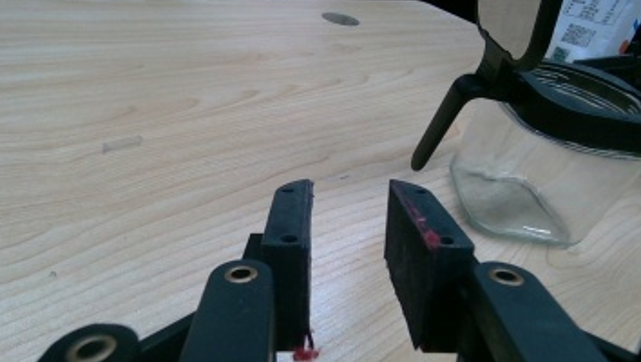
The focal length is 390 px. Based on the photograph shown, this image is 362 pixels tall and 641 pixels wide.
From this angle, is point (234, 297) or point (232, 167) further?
point (232, 167)

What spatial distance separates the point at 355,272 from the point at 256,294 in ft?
0.41

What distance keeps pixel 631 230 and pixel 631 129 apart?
4.61 inches

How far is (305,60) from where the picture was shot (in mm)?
373

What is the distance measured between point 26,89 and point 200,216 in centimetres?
16.0

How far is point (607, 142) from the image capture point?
17.7 cm

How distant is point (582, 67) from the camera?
227 mm

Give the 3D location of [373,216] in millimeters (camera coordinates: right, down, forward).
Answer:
(29, 20, 217)

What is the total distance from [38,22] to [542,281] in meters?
0.42

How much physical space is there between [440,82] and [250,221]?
285 mm

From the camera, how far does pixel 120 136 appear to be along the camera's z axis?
227 mm

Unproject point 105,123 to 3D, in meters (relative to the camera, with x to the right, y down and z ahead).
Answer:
(-0.130, -0.035, 0.234)

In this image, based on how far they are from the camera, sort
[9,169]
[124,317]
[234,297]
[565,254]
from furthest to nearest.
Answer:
[565,254] > [9,169] > [124,317] > [234,297]

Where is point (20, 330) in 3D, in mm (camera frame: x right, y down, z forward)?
(-104, 52, 130)

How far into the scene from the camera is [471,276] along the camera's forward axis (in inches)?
2.81

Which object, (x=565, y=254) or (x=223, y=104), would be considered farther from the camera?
(x=223, y=104)

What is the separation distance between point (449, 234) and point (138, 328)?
119 millimetres

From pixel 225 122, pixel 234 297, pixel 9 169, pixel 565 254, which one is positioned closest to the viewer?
pixel 234 297

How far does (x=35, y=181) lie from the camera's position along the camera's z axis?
18.5 cm

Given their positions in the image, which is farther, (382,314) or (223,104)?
(223,104)

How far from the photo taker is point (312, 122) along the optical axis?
28.4 centimetres

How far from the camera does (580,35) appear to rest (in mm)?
363

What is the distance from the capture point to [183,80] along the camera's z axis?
0.30 meters
